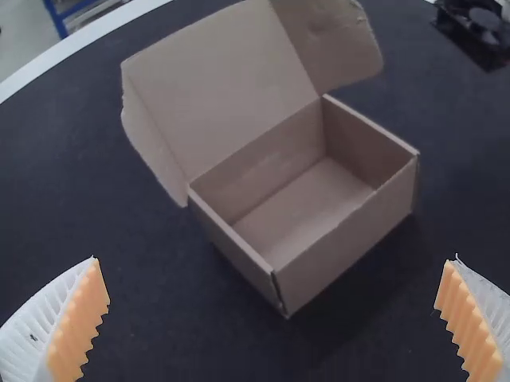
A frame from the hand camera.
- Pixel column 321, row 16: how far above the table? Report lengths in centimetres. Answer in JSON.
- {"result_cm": 18.1}
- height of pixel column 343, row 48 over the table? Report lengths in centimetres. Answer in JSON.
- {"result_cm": 15.1}
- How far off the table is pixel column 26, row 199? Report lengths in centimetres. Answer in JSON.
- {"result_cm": 0.0}
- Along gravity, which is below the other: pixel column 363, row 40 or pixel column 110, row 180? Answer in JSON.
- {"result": "pixel column 110, row 180"}
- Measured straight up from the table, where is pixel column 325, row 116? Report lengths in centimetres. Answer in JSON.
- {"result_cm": 6.3}
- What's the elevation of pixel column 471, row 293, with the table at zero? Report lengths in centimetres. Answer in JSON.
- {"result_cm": 26.0}
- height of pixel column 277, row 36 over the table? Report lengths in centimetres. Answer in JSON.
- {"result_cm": 15.7}
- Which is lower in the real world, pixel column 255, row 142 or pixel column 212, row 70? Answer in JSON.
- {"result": "pixel column 255, row 142"}
